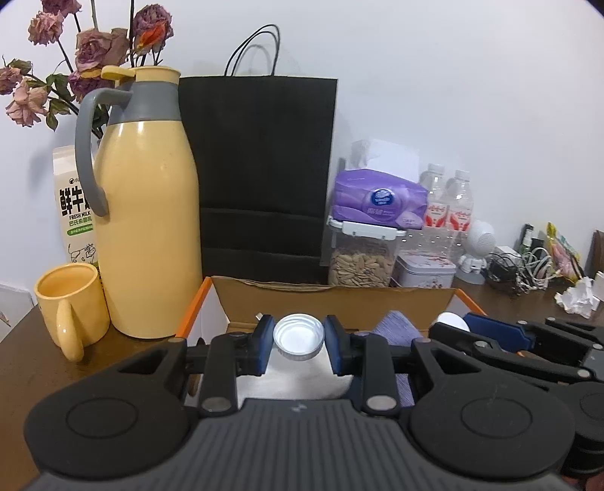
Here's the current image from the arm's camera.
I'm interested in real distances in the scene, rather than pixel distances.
Input: What is the Euclidean distance between the spot at <196, 246> and the spot at <177, 135>? Tell me briefly.
Output: Straight line: 0.136 m.
Input: Distance of the spot at <448, 178> relative to the spot at <541, 259>? Tell me briefly.
Output: That's roughly 0.336 m.
Input: What's the depth to the spot at <483, 176>? Tell me briefly.
Output: Its depth is about 0.514 m.
